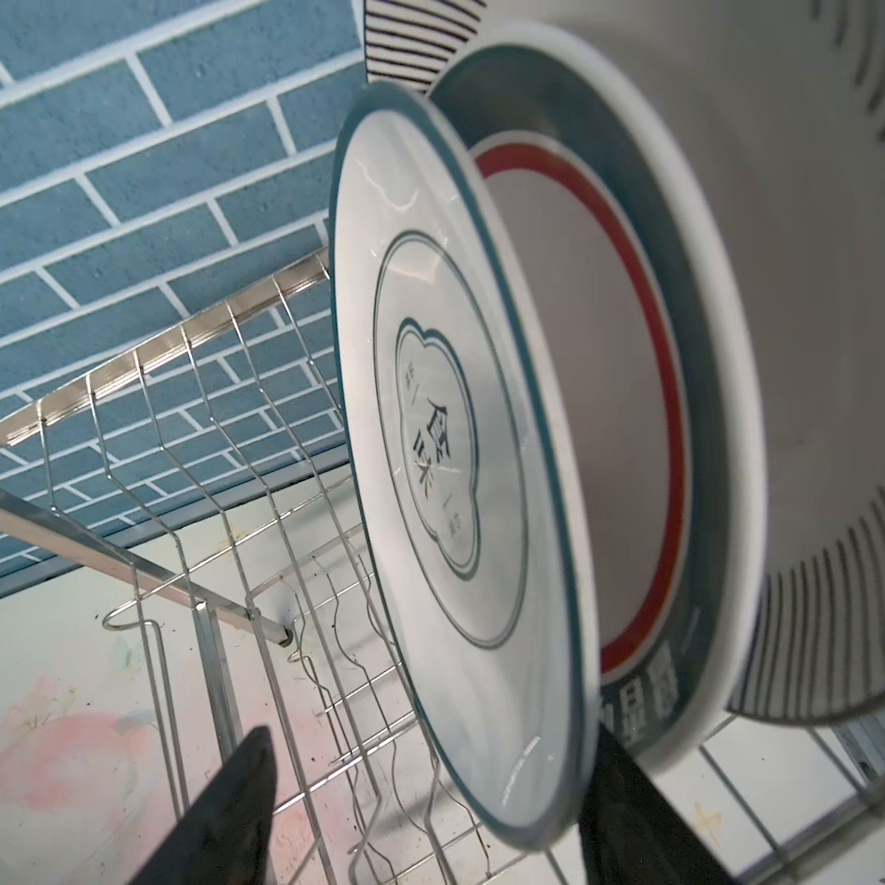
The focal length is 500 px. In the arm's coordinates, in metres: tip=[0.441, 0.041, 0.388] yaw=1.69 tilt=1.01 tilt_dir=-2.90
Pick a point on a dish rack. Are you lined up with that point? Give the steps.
Dish rack: pixel (377, 813)
Where the gripper would land if lowered vertically: (452, 755)
Offset right in the picture ≈ -0.100 m
Offset up in the picture ≈ -0.030 m
Picture right, in the arm's axes = (cos(yaw), sin(yaw)) = (cos(1.69), sin(1.69)) = (-0.119, 0.993)
Picture up, in the arm's axes = (-sin(yaw), cos(yaw)) = (-0.993, -0.119)
Move = offset right × picture right + offset up × picture up = -0.100 × (-0.119, 0.993) + (-0.030) × (-0.993, -0.119) = (0.042, -0.096) m
New position = tip + move = (0.441, 0.041) + (0.042, -0.096) = (0.483, -0.055) m
Length of the move = √(0.042² + (-0.096)²) = 0.105 m
Lined up (within 0.02 m)? 0.105 ≥ 0.02, so no
